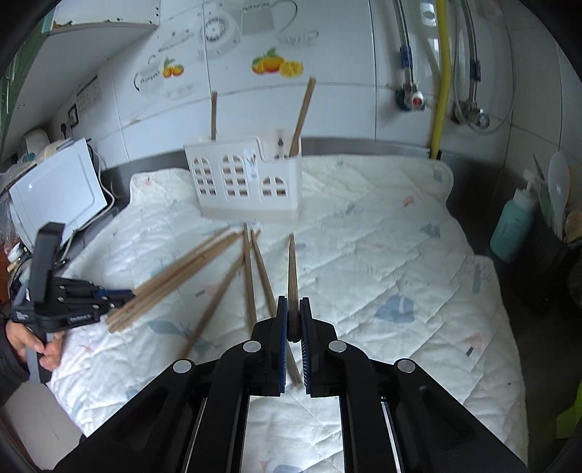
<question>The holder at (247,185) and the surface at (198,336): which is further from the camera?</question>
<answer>The holder at (247,185).</answer>
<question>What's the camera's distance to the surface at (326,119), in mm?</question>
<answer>About 372mm.</answer>
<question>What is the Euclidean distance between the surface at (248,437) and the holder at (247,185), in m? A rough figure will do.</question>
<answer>About 0.32m.</answer>
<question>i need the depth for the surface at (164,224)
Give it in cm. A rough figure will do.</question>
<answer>About 39cm.</answer>
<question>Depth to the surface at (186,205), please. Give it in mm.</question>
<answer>About 449mm.</answer>
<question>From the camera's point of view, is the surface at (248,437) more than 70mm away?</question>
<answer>Yes.</answer>
